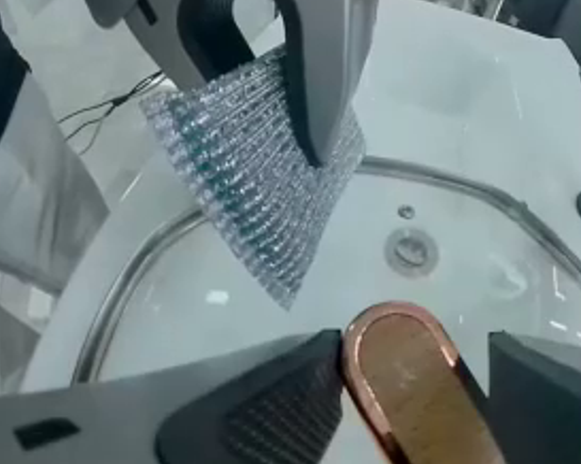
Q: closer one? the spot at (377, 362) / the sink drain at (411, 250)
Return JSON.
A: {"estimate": "spot at (377, 362)"}
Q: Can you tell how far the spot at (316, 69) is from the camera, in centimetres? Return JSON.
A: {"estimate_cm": 11.2}
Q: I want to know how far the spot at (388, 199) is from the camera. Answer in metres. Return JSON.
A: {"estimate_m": 0.207}
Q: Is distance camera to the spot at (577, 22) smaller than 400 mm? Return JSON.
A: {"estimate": false}
